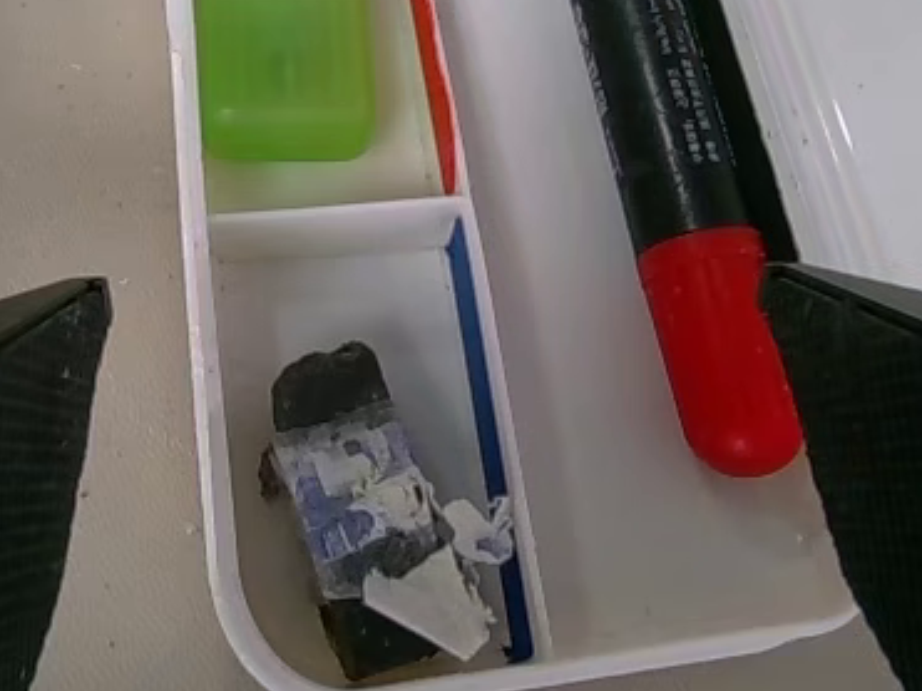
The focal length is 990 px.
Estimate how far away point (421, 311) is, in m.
0.150
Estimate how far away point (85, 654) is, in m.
0.128
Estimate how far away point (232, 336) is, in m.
0.147
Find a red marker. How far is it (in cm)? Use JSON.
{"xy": [699, 249], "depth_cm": 13.8}
